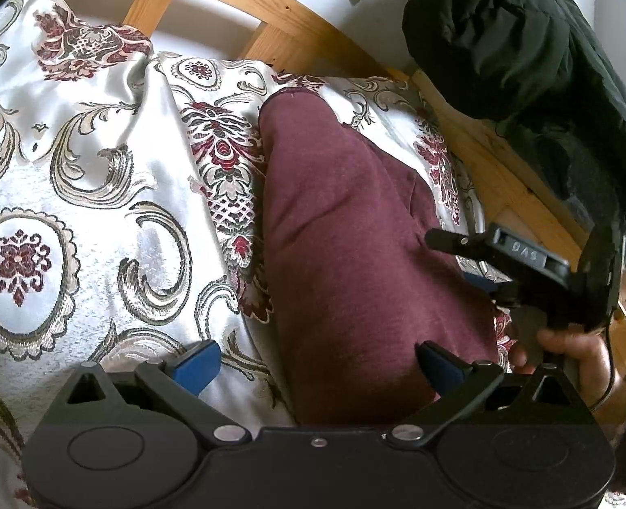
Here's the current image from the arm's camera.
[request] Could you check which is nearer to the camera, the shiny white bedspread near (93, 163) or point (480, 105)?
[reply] The shiny white bedspread near (93, 163) is in front.
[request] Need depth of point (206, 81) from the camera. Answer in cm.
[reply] The camera is 27.4 cm from point (206, 81).
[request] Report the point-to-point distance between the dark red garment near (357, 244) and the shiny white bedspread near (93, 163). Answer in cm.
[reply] Around 16.5 cm.
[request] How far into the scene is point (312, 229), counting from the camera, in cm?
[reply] Approximately 17.1 cm.
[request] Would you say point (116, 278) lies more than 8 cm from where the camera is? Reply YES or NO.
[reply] YES
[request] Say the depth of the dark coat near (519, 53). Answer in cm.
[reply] The camera is 25.0 cm from the dark coat near (519, 53).
